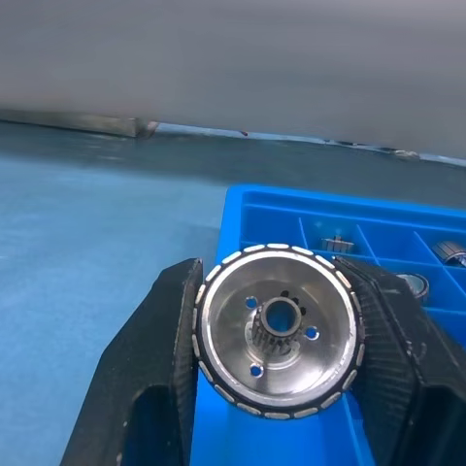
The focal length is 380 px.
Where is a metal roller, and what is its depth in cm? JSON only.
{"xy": [278, 327], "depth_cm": 8.4}
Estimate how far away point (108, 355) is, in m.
0.066
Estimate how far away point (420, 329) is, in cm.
6.7
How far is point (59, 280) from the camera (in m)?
0.279
